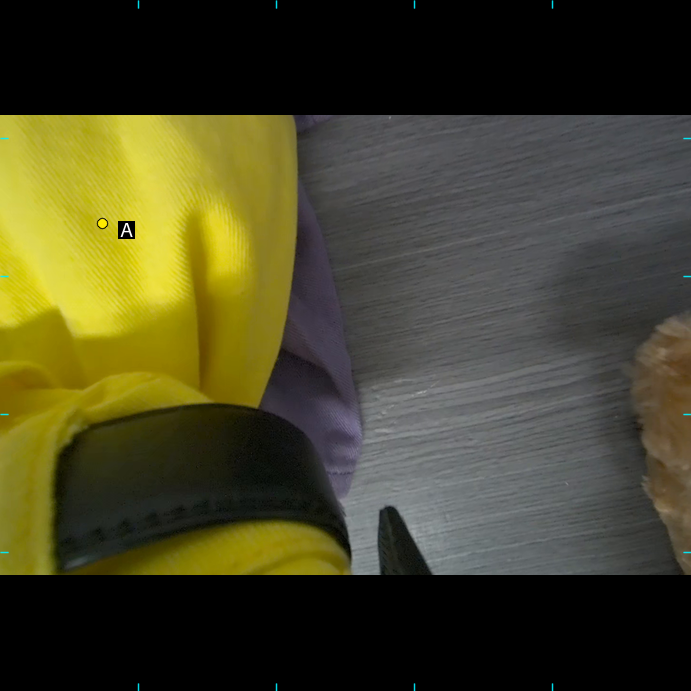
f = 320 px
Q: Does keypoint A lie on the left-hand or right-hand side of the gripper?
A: Left
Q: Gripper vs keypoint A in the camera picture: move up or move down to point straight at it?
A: Up
